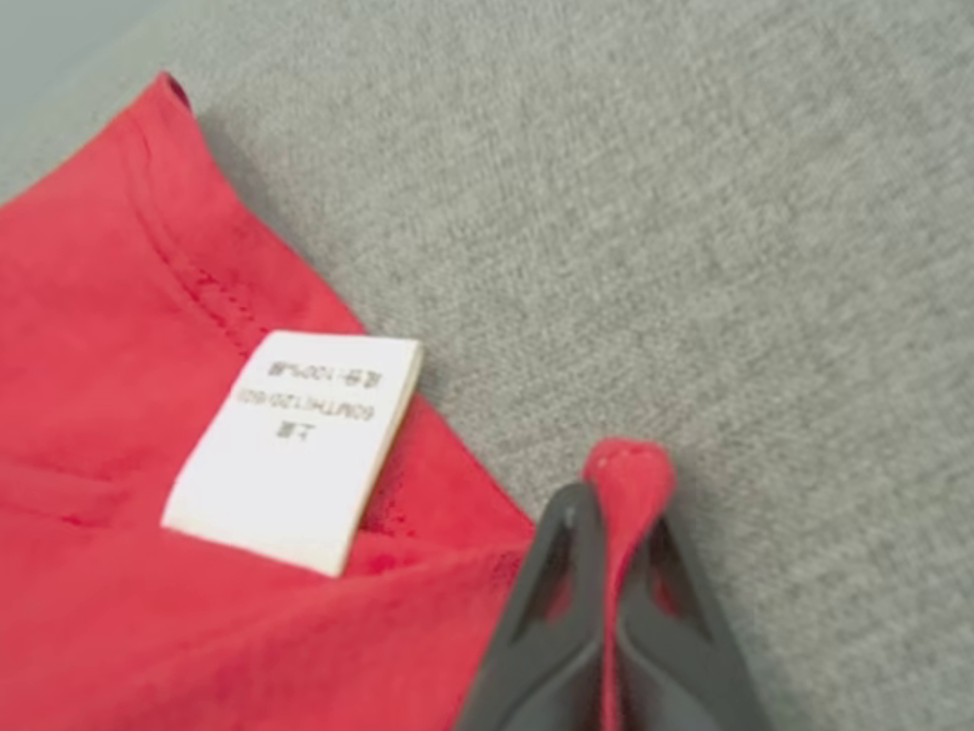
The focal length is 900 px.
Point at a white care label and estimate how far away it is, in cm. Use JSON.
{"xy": [277, 477], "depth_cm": 11.6}
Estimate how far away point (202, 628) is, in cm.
10.7
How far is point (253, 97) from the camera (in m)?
0.182
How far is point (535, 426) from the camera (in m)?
0.107
